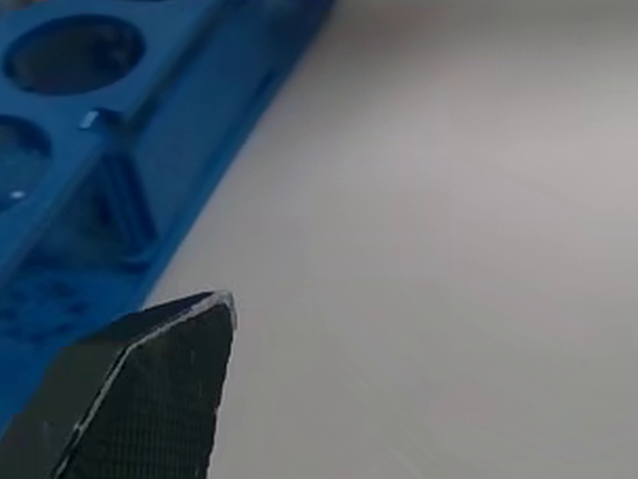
depth at the spot at pixel column 185, row 80 (cm): 19.9
range the spot at pixel column 250, row 217 to the spot at pixel column 185, row 80 (cm): 3.6
measured depth of the spot at pixel column 481, row 391 (cm): 17.0
lens-to-spot at pixel column 250, row 217 distance (cm): 21.1
the spot at pixel column 441, row 47 ↔ the spot at pixel column 154, row 465 distance (cm): 19.7
